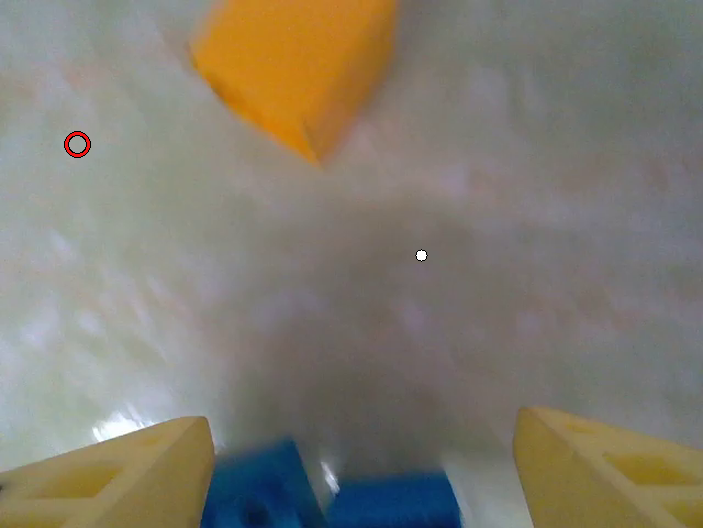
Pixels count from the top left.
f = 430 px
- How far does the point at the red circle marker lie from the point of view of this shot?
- 12.5 cm
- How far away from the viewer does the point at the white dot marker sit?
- 12.1 cm
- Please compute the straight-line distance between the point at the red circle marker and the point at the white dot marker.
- 10.6 cm
